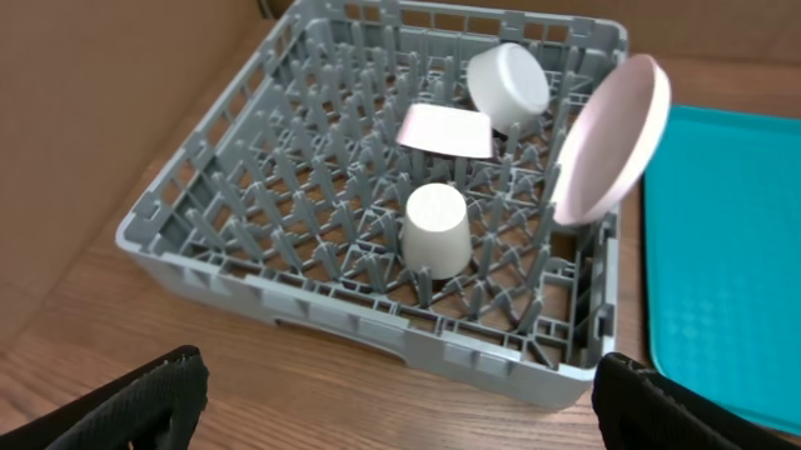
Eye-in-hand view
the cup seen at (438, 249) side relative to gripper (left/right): right
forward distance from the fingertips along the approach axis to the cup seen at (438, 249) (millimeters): 274
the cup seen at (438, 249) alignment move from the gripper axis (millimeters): right by 36 and down by 122
